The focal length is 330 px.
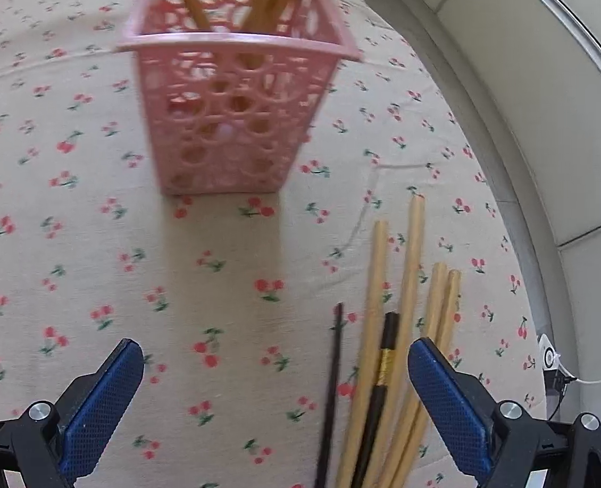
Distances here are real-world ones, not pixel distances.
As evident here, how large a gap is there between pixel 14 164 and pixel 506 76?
876 mm

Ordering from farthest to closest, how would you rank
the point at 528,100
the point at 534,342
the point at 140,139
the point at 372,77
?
1. the point at 528,100
2. the point at 372,77
3. the point at 534,342
4. the point at 140,139

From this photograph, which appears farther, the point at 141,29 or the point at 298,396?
the point at 298,396

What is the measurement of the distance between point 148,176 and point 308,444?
0.17 m

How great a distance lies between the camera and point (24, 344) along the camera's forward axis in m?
0.12

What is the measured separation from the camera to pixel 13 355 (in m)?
0.11

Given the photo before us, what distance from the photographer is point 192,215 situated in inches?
6.53

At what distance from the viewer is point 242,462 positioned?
0.13 meters

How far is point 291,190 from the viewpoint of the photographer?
18.8cm

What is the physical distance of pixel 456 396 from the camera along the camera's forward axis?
2.99 inches

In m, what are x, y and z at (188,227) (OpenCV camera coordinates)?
(-0.058, -0.009, 0.163)

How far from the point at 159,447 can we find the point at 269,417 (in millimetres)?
56

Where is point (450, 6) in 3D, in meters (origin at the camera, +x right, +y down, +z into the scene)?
(0.441, -0.676, 0.681)

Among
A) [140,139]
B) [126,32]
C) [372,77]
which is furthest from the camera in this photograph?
[372,77]

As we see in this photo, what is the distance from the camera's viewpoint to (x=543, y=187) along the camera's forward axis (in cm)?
55.7

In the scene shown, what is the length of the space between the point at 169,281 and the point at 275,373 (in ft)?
0.23

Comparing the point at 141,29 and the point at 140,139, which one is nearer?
the point at 141,29

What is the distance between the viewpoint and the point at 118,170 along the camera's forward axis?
16.2 centimetres

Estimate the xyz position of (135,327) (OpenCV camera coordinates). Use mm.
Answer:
(-78, 40, 139)

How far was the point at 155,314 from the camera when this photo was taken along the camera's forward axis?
144 millimetres

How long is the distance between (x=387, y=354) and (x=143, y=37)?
177 mm

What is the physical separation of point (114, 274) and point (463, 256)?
217 millimetres

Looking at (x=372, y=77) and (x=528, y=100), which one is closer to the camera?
(x=372, y=77)
